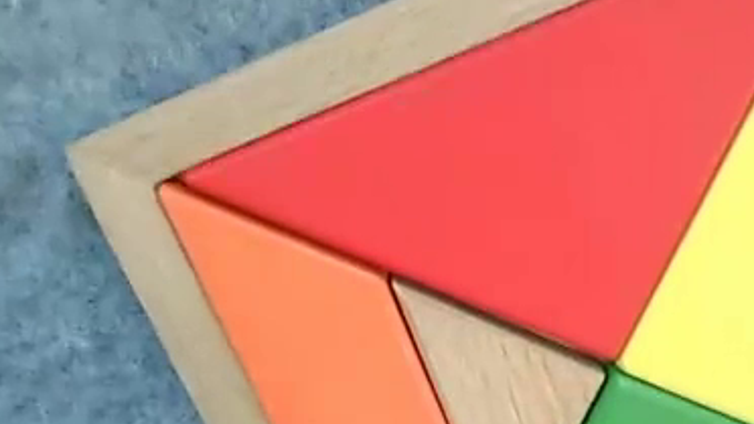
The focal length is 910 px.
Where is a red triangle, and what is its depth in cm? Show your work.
Location: (528, 177)
Endpoints: (517, 32), (637, 316)
Size in the image = sqrt((637 - 517)**2 + (316 - 32)**2) = 308 px
Physical size ~ 4.3 cm
Distance = focal length * physical size / size in the image = 910 * 4.3 / 308 = 12.7 cm
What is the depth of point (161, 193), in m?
0.132
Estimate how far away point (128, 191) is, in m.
0.133
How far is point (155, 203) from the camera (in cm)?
13.3
